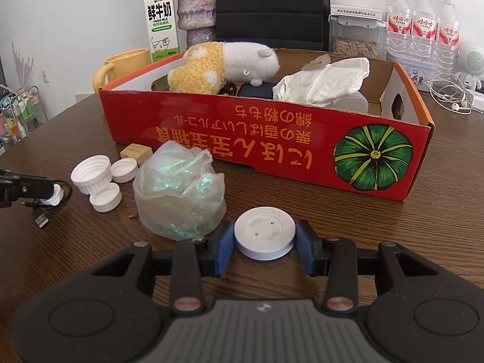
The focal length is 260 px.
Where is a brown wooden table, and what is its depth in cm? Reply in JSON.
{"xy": [439, 229], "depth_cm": 16.6}
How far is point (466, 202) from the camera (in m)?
0.19
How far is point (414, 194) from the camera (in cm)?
20.0
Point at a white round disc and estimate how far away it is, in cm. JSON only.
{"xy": [264, 230], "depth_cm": 13.9}
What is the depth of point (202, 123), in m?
0.21
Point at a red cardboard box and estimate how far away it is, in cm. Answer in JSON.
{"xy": [264, 138], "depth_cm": 20.2}
